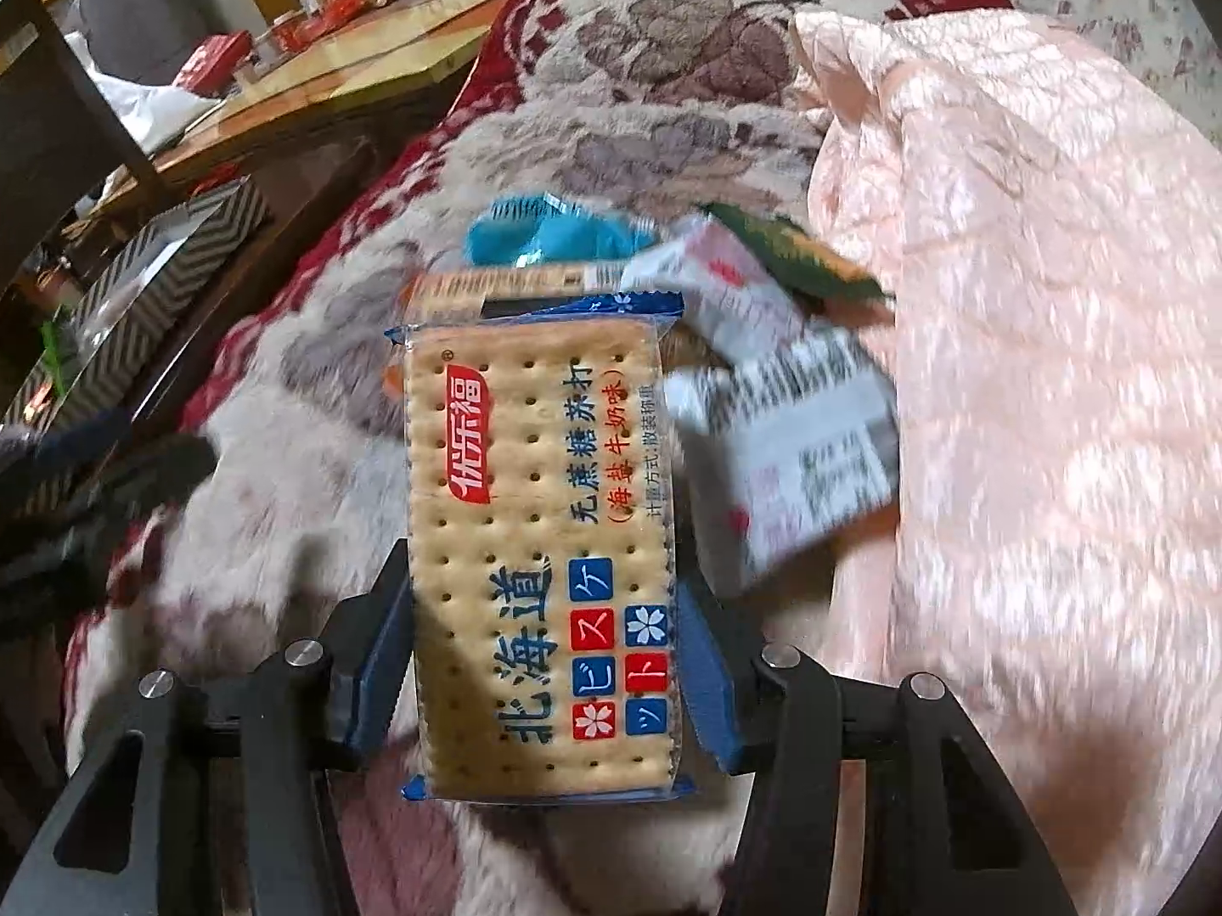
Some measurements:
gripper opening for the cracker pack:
5.3 centimetres
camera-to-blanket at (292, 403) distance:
21.7 centimetres
